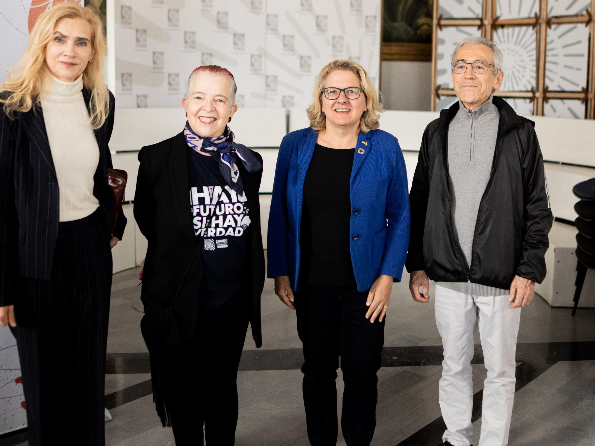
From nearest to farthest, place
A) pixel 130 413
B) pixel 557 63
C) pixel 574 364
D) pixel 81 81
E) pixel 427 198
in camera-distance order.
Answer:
pixel 81 81 → pixel 427 198 → pixel 130 413 → pixel 574 364 → pixel 557 63

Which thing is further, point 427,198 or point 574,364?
point 574,364

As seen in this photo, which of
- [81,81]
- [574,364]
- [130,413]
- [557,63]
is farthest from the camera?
[557,63]

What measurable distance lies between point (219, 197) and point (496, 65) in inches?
47.2

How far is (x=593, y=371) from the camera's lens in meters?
4.15

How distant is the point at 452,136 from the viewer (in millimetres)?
2795

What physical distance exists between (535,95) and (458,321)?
5315 millimetres

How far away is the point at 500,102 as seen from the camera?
2.79 metres

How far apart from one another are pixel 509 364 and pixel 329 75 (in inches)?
53.9

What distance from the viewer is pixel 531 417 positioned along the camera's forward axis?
3516 mm

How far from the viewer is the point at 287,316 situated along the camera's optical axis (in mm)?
5249

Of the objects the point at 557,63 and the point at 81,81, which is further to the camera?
the point at 557,63

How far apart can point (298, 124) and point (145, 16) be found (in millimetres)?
1933

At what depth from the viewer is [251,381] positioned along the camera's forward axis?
13.0 ft

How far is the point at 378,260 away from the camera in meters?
2.67

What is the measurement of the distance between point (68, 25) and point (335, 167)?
1.05 m

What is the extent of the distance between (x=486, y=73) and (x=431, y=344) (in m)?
2.41

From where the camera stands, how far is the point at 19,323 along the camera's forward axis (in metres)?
2.34

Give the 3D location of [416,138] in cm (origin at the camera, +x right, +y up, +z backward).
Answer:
(133, 95, -767)

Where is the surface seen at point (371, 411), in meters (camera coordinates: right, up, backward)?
(0.31, -0.77, -2.81)

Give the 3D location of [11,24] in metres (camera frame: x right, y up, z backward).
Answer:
(-1.28, 0.89, -3.11)

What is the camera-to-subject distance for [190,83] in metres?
2.44

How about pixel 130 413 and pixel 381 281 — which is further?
pixel 130 413
